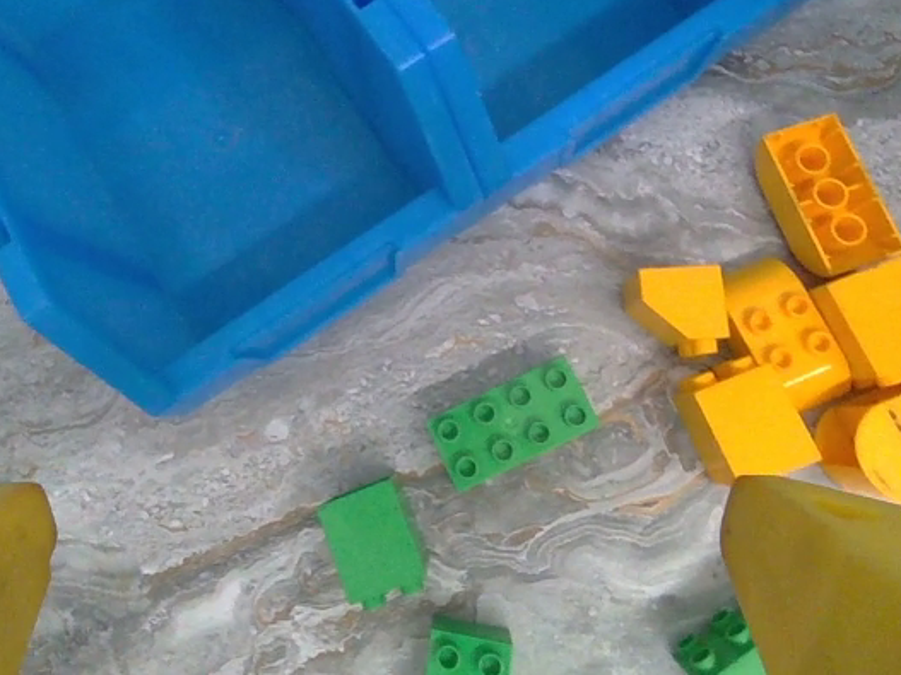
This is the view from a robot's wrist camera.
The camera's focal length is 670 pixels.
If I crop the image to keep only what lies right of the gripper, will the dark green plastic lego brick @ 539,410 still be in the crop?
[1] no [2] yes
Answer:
[2] yes
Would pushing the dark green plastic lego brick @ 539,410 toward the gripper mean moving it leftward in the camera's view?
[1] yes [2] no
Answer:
[1] yes
